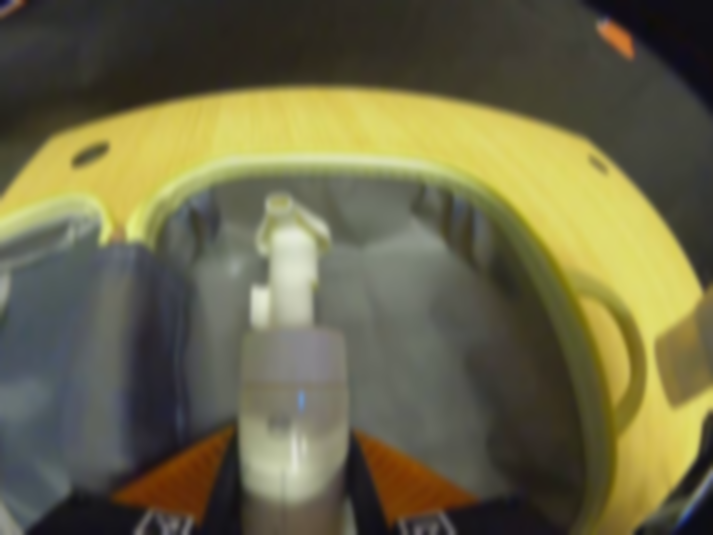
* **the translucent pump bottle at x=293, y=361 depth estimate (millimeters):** 116
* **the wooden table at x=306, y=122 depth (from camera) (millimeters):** 371
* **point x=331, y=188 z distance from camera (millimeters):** 214
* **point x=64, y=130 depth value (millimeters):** 305
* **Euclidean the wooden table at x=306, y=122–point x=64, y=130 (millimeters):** 399
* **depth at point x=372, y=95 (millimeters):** 446
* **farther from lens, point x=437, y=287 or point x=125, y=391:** point x=437, y=287
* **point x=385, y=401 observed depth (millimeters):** 178
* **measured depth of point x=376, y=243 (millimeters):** 245
